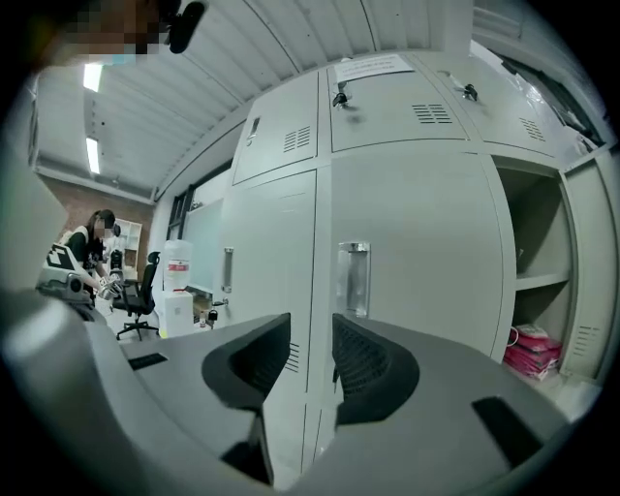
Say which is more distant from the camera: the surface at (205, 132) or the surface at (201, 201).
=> the surface at (201, 201)
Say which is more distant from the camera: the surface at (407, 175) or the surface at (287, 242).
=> the surface at (287, 242)
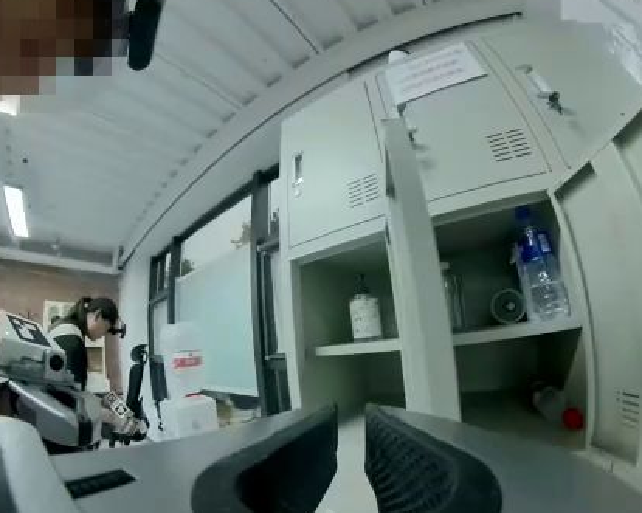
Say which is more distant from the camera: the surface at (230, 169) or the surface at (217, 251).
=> the surface at (217, 251)
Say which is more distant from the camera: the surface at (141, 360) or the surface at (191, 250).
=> the surface at (191, 250)
